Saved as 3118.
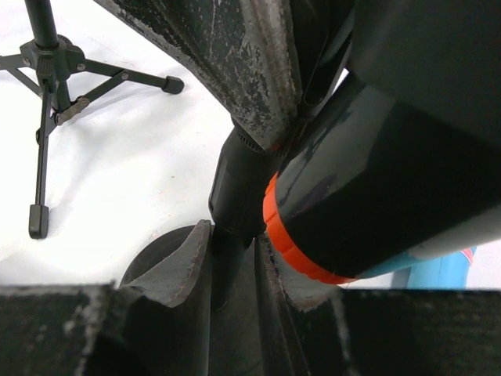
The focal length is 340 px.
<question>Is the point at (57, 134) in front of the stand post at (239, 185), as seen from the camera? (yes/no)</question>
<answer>No.</answer>
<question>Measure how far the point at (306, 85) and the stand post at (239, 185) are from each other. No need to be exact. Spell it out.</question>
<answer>Four centimetres.</answer>
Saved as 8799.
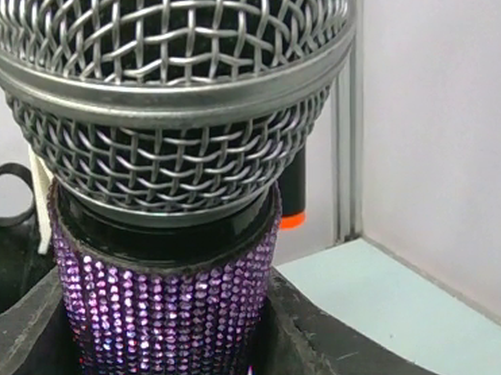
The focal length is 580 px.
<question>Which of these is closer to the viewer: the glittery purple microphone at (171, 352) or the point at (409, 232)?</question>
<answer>The glittery purple microphone at (171, 352).</answer>
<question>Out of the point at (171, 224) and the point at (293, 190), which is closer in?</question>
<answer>The point at (171, 224).</answer>
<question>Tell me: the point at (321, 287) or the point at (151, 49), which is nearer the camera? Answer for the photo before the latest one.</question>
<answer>The point at (321, 287).</answer>
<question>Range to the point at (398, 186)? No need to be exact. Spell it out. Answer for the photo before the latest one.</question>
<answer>Six centimetres.</answer>
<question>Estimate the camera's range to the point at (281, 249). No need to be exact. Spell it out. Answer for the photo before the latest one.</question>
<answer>Eight centimetres.</answer>
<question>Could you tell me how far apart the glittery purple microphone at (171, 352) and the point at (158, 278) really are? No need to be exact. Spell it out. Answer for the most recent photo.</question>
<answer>Two centimetres.</answer>
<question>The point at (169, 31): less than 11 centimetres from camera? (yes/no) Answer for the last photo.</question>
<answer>Yes.</answer>
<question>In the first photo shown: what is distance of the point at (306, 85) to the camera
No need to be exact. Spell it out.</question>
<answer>Seven centimetres.</answer>
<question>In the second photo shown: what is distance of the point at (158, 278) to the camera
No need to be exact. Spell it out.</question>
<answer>Eight centimetres.</answer>
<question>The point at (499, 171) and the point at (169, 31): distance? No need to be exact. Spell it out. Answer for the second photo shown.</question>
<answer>Sixty-four centimetres.</answer>
